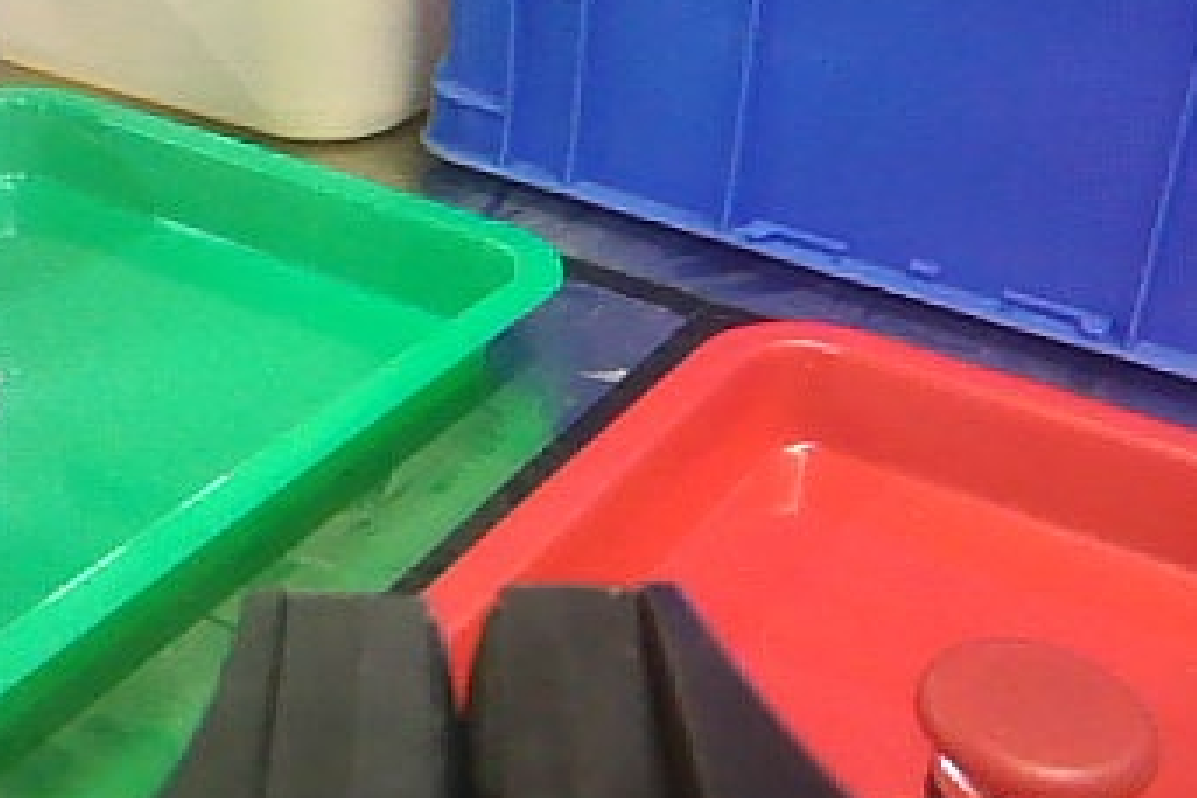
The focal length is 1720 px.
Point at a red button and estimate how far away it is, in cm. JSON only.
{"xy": [1044, 740], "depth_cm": 27.2}
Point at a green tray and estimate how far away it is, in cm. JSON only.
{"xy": [89, 320], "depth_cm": 54.7}
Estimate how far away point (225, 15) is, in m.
0.669
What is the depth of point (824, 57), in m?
0.567
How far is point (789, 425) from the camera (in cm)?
48.5
